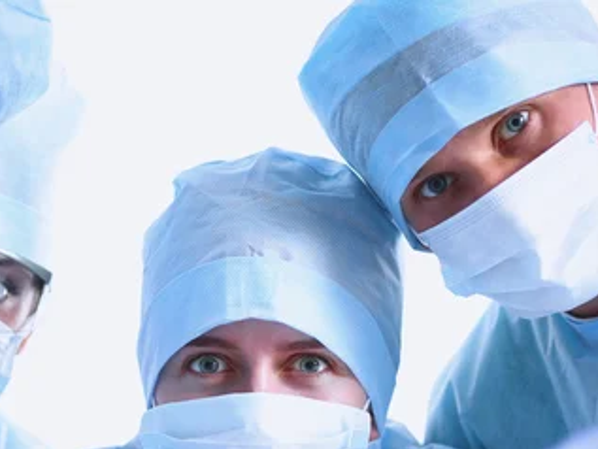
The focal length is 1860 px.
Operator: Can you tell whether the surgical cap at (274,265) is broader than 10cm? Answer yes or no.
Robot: Yes
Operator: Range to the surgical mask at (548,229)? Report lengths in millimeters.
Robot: It's about 1256mm away.
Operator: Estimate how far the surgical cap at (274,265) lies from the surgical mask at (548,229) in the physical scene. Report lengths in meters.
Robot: ~0.189m
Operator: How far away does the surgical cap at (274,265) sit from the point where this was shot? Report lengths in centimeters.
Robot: 130.3cm, roughly.
